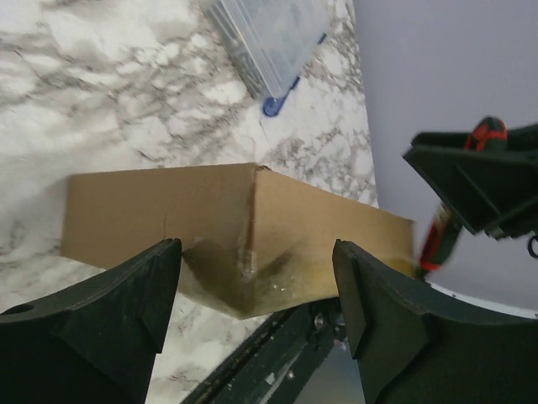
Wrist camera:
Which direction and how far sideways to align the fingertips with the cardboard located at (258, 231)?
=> right 0.1 cm
